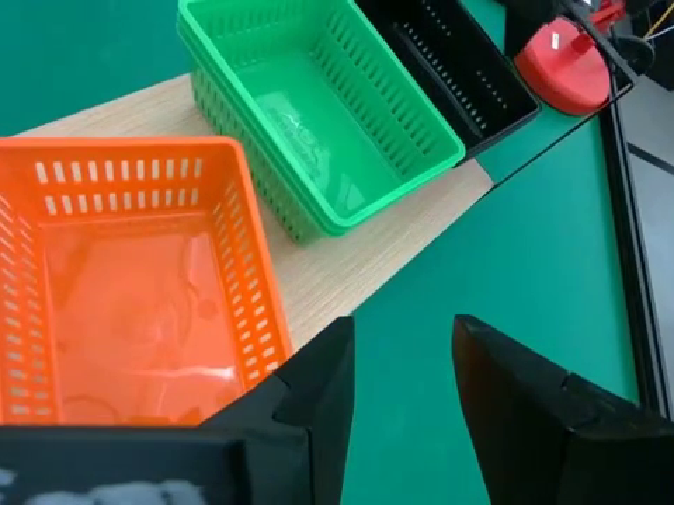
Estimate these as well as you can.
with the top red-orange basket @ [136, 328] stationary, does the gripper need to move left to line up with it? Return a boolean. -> True
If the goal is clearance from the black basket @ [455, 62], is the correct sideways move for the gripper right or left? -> left
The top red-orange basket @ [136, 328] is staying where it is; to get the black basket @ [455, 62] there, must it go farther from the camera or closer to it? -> closer
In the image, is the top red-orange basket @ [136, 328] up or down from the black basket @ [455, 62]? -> down
